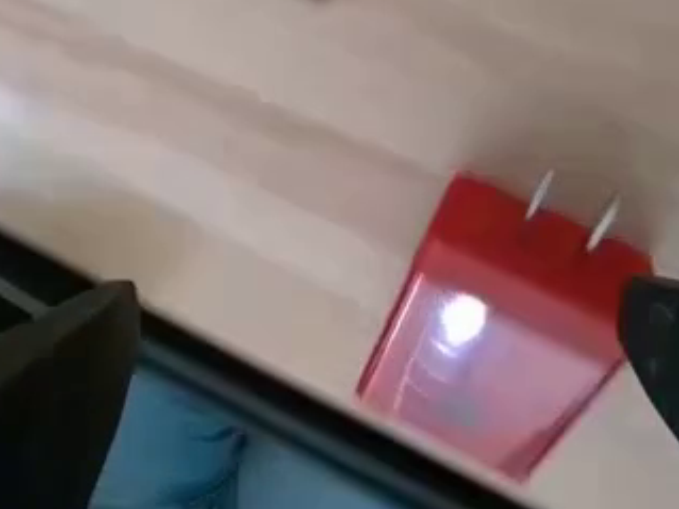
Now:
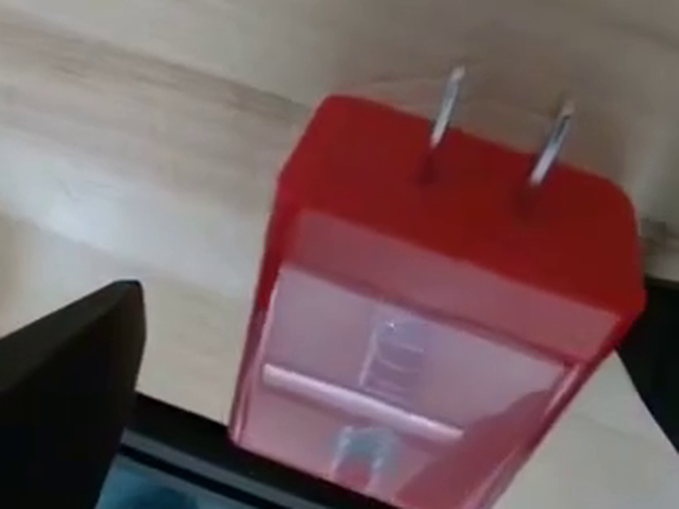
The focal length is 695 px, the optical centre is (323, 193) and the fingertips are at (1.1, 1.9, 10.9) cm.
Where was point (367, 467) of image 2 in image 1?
[459, 422]
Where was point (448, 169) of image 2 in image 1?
[535, 232]
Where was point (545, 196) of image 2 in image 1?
[596, 257]
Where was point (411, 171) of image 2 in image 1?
[512, 230]
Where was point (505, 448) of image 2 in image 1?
[557, 420]
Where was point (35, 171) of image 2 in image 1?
[228, 195]
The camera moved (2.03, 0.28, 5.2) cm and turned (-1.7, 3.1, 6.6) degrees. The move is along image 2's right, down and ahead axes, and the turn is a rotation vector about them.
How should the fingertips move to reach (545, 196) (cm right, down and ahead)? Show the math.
Same point in image 1: (596, 257)
Lens distortion: small, but the shift is too small to rely on once the turn is undone
Depth by eye ≈ 9.0 cm
Right of the camera = (x − centre x) × depth / focal length = (545 − 323) × 9.0 / 695 = 2.9 cm
Down from the camera = (y − centre y) × depth / focal length = (196 − 193) × 9.0 / 695 = 0.0 cm
Offset = (right, down, depth) − fingertips = (2.9, 0.0, 9.0) − (1.1, 1.9, 10.9) = (1.8, -1.9, -1.9) cm
Between the fingers? no
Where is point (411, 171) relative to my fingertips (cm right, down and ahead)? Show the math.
Same point in image 1: (512, 230)
Lens distortion: small
With the camera's turn undone = (512, 230) rotated by (1.7, -3.1, -6.6) degrees = (474, 190)
Shift in x = 474 − 411 = 63 px
Pixels from centre = 474 − 323 = 151 px
Depth = (focal length × move right − pixels from centre × move ahead) / shift = (695 × 2.03 − 151 × 5.2) / 63 = (1410.85 − 785.2) / 63 = 625.65 / 63 = 9.9 cm
Right of the camera = (x − centre x) × depth / focal length = (411 − 323) × 9.9 / 695 = 1.3 cm
Down from the camera = (y − centre y) × depth / focal length = (171 − 193) × 9.9 / 695 = -0.3 cm
Offset = (right, down, depth) − fingertips = (1.3, -0.3, 9.9) − (1.1, 1.9, 10.9) = (0.2, -2.2, -1.0) cm
Between the fingers? no
